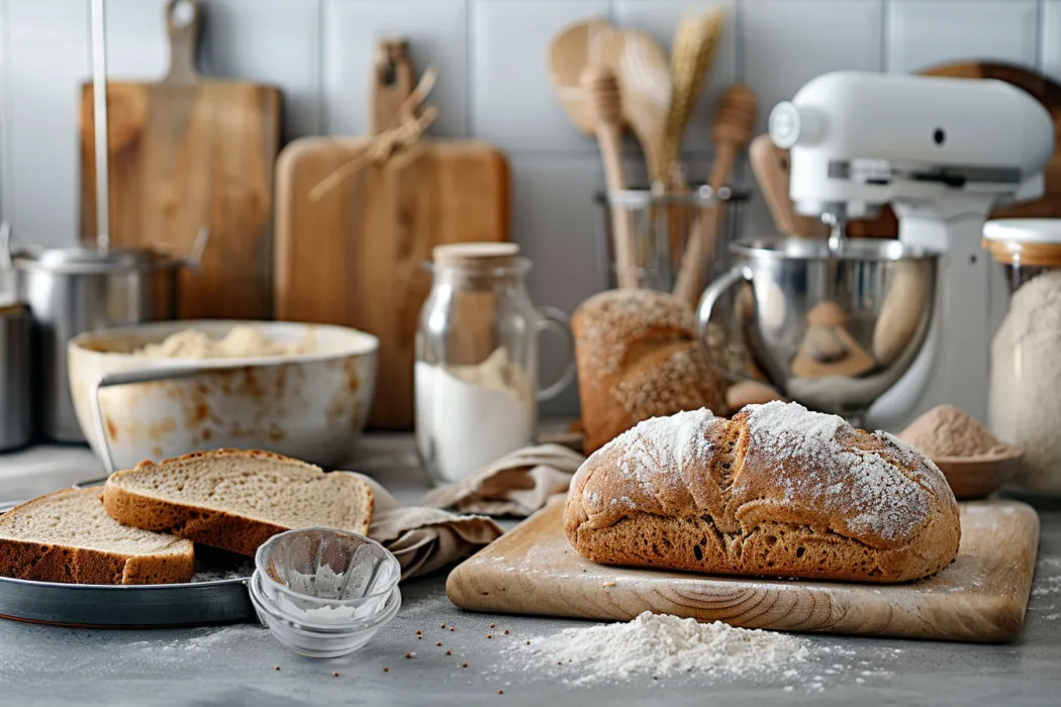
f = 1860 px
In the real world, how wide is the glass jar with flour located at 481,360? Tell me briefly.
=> Approximately 0.12 metres.
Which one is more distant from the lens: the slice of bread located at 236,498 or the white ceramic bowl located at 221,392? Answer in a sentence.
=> The white ceramic bowl sits farther back.
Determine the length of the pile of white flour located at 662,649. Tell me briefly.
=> 0.18 metres or so.
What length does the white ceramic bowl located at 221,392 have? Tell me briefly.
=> Estimated 0.23 metres.
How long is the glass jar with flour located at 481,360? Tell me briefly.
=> 0.19 metres or so.
